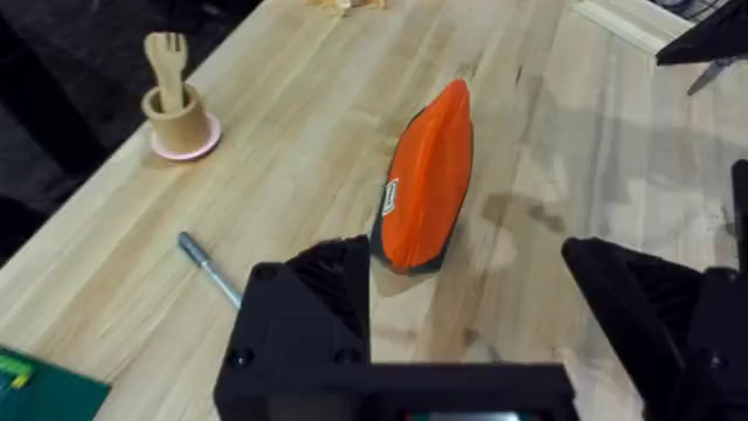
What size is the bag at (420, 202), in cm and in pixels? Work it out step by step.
Real span ≈ 22.1 cm
Endpoints: (399, 274), (458, 78)
Apparent span = √((458 − 399)² + (274 − 78)²) = 205 px
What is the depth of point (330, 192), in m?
0.48
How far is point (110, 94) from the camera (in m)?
1.76
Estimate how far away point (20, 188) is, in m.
1.47
